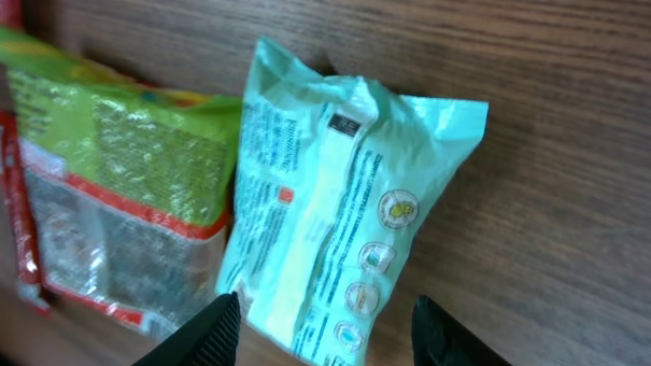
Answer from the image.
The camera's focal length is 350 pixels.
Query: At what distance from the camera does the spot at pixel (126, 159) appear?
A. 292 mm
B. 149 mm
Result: B. 149 mm
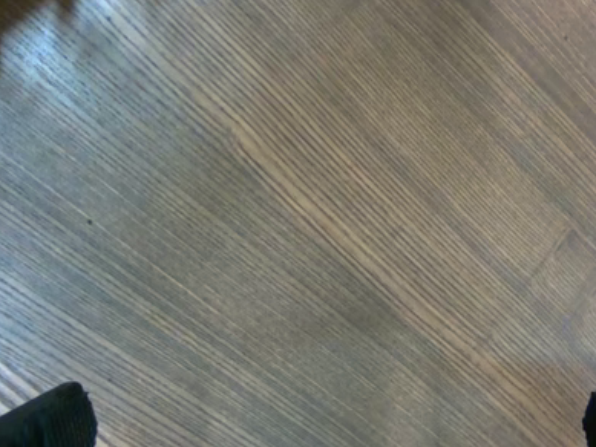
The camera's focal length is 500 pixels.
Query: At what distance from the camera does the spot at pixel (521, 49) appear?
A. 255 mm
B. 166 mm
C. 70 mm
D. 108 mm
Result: A. 255 mm
